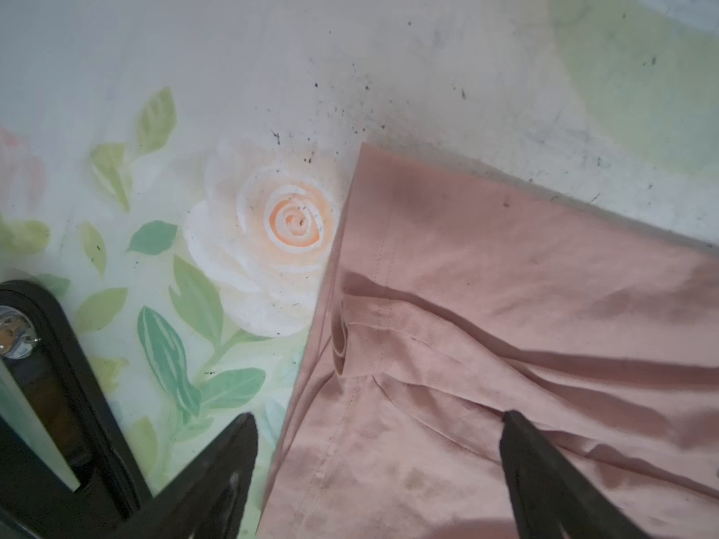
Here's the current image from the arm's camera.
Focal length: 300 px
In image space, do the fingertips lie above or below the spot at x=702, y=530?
above

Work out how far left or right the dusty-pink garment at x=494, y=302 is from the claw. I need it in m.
0.06 right

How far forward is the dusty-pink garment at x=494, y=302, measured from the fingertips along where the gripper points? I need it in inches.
3

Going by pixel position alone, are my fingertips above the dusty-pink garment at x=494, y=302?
no

